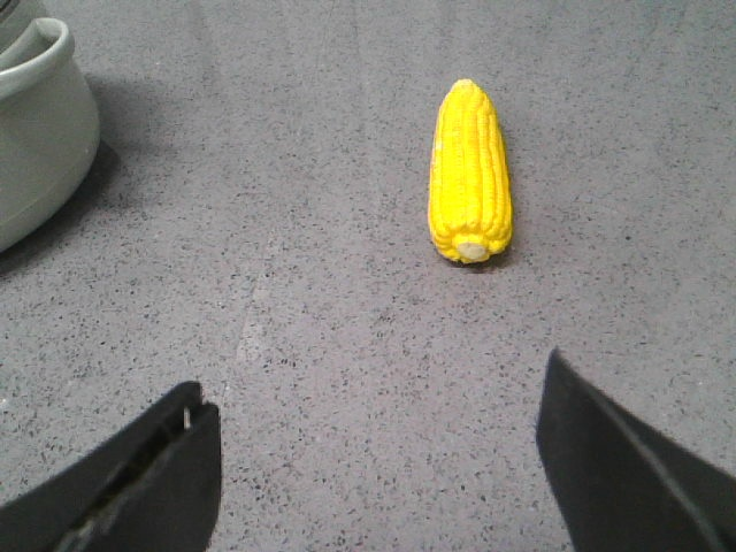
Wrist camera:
Quick one: depth of pixel x=680, y=41 in m? Answer: 0.530 metres
Quick one: depth of pixel x=622, y=170 in m? Answer: 0.416 metres
Quick one: depth of pixel x=568, y=266 in m? Answer: 0.359 metres
